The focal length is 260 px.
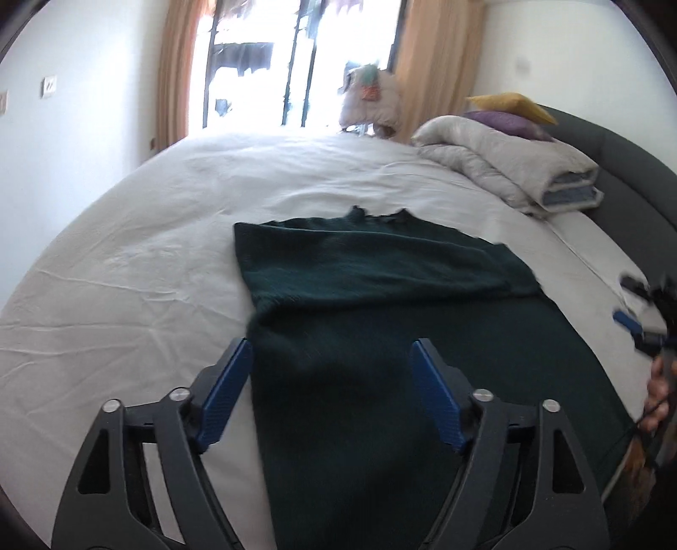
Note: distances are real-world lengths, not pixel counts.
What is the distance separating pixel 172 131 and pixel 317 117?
1.60 metres

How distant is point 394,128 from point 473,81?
155.2 cm

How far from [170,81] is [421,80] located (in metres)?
2.54

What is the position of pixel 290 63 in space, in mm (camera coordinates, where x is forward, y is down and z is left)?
(2109, -2328, 469)

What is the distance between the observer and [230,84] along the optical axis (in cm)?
212.0

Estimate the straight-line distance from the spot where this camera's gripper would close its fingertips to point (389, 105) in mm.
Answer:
2633

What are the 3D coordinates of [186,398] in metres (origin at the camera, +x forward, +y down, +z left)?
(0.063, 0.036, 0.044)

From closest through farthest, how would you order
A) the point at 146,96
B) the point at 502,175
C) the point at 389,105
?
the point at 502,175, the point at 146,96, the point at 389,105

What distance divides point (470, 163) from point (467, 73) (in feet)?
8.27

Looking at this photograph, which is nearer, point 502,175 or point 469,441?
point 469,441

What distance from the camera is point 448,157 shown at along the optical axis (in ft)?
3.82

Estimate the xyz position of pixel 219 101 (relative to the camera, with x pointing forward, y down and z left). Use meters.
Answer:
(2.220, -1.949, 1.258)

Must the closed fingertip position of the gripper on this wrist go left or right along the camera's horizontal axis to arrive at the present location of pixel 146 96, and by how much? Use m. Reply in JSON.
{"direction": "left", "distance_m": 1.619}

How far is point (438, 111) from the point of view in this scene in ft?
8.04

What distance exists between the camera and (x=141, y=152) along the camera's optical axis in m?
1.67

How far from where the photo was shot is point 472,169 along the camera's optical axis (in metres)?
1.04

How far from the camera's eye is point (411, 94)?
87.81 inches

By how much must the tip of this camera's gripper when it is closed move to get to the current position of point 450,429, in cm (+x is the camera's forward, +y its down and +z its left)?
(-6.7, 1.1, -3.6)

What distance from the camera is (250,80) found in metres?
2.16

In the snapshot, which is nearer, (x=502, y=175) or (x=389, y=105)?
(x=502, y=175)

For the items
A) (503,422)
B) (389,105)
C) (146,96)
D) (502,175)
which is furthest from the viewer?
(389,105)

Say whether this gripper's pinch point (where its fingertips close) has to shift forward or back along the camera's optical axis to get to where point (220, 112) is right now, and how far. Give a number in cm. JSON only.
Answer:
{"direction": "forward", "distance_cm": 218.1}

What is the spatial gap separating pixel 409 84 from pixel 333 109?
92.7 cm

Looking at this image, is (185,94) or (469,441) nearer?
(469,441)

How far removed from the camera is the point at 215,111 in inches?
89.71

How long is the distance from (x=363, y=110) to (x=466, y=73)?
5.558 ft

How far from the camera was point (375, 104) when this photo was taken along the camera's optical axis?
2047mm
